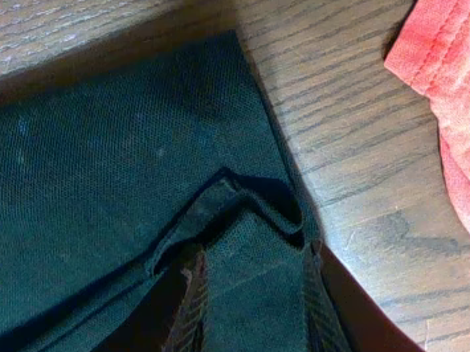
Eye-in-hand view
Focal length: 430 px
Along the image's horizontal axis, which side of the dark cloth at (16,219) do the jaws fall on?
Right.
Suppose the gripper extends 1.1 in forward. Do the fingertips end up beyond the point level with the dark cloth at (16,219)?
No.
